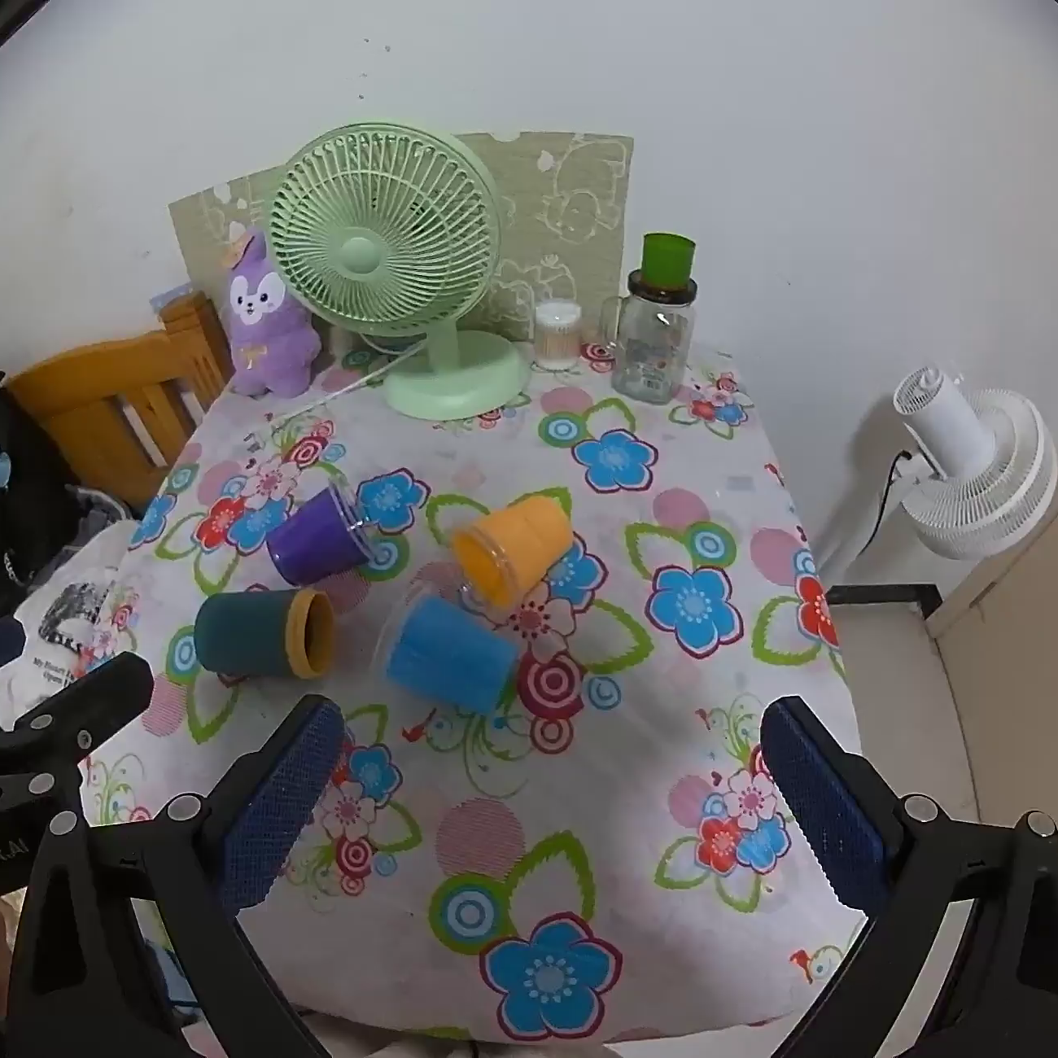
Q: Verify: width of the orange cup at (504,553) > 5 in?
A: no
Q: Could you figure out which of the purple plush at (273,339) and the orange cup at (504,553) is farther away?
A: the purple plush
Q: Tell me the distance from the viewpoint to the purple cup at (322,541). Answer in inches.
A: about 14.2 in
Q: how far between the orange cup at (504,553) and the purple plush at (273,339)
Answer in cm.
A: about 43.4 cm
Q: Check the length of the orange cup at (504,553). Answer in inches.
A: about 3.6 in
